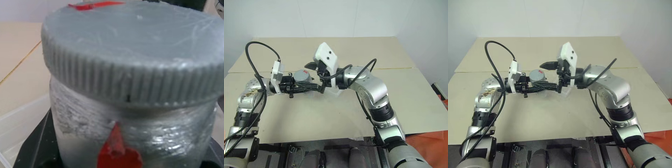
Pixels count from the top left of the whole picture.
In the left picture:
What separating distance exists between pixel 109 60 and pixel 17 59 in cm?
42.2

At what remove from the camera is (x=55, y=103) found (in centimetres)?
5.9

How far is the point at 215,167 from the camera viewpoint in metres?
0.06

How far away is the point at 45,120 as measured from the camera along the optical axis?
0.244 ft

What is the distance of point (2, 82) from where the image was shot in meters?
0.35

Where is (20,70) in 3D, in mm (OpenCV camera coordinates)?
(-176, -26, 382)

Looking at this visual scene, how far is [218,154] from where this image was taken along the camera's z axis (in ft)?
0.22

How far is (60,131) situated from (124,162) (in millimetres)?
21

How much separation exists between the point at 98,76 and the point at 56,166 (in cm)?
3.0

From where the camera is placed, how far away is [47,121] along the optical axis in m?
0.07

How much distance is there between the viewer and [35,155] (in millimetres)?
59

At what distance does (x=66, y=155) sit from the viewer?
5.9 centimetres

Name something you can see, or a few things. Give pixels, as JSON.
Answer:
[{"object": "box", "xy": [17, 128]}, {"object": "jar", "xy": [134, 137]}]

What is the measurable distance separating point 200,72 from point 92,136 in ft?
0.11

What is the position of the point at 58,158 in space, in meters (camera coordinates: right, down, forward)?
(-0.016, 0.022, 0.059)
